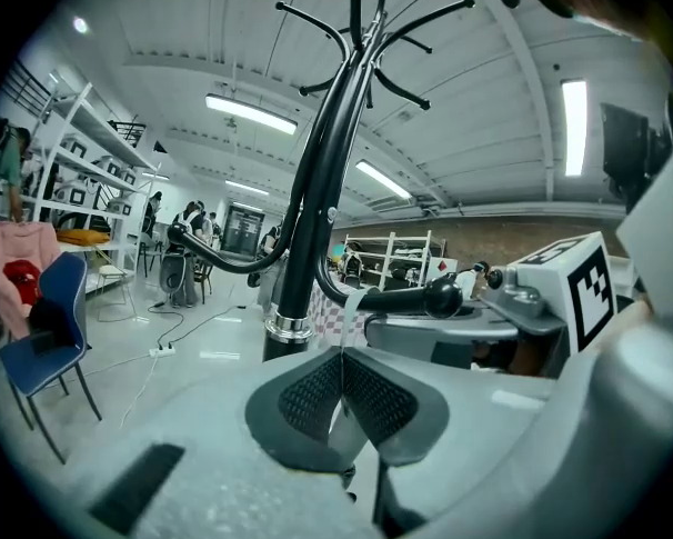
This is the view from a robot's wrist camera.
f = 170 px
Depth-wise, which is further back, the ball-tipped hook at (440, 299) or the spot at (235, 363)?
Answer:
The spot at (235, 363).
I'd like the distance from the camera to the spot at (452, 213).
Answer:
About 293.0 centimetres from the camera.
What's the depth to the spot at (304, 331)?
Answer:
Roughly 17.4 centimetres.
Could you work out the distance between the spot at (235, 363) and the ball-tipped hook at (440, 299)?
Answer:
It comes to 182.2 centimetres.
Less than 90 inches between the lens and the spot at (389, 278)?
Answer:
No.
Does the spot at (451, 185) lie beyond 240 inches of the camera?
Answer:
No.
